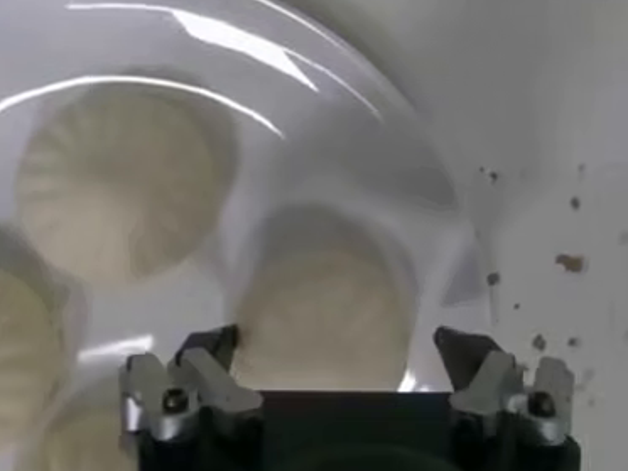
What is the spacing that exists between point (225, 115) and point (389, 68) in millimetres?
81

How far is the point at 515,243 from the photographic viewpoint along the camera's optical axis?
0.270 metres

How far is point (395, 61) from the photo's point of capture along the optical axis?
10.17 inches

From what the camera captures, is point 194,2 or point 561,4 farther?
point 561,4

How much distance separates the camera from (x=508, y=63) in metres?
0.264

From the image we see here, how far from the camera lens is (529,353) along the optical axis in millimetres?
273

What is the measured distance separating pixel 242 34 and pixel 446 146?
0.355 ft

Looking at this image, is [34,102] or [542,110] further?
[542,110]

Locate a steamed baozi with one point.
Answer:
[323,318]

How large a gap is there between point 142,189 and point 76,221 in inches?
1.08

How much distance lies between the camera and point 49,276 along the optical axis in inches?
9.50

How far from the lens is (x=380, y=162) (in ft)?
0.809

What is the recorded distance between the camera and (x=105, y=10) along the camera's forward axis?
0.727ft

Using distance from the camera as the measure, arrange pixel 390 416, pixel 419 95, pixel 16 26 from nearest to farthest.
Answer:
pixel 390 416, pixel 16 26, pixel 419 95

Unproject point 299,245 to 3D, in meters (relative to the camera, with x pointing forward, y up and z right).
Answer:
(0.253, -0.004, -0.007)

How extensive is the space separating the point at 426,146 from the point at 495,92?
0.053 m

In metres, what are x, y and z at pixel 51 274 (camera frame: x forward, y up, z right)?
(0.242, -0.017, -0.115)

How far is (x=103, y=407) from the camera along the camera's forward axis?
238mm
